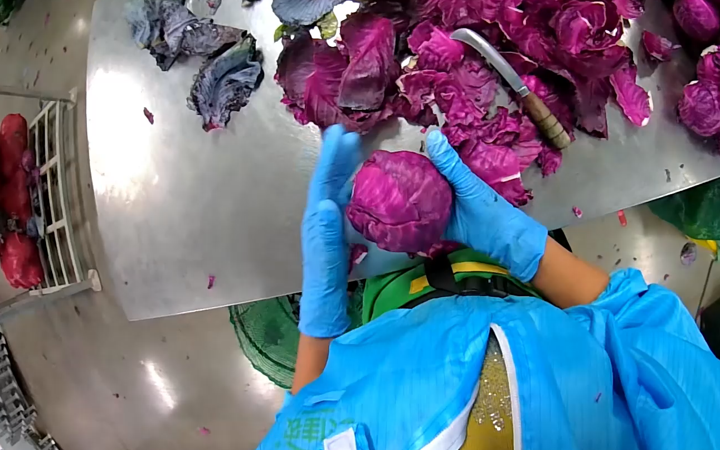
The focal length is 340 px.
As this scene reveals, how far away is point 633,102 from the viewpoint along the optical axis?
0.354 meters

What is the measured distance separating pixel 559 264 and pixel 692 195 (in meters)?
0.879

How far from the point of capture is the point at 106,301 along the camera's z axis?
148.9cm

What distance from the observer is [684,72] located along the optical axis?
0.337 m

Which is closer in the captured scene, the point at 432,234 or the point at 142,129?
the point at 432,234

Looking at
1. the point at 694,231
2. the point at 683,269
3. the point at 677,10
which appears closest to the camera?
the point at 677,10

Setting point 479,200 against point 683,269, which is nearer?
point 479,200

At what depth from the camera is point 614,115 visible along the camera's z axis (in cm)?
37.1

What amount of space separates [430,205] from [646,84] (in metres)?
0.425

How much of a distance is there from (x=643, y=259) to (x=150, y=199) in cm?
169.2

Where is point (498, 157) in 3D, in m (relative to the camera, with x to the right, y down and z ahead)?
(0.160, -0.079, 0.372)

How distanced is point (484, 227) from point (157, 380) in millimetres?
2026

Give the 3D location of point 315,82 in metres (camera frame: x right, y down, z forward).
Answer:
(-0.062, -0.180, 0.412)

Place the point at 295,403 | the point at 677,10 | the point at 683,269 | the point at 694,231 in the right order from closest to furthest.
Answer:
the point at 295,403
the point at 677,10
the point at 694,231
the point at 683,269

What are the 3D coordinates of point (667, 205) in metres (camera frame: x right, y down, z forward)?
(1.093, -0.062, 0.865)

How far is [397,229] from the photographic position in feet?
0.932

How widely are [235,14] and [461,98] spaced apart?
378mm

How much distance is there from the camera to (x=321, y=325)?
353 mm

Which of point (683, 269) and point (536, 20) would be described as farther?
point (683, 269)

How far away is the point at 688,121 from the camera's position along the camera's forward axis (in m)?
0.320

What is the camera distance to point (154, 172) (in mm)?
507

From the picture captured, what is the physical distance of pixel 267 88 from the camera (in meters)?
0.454

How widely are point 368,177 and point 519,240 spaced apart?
0.150 m
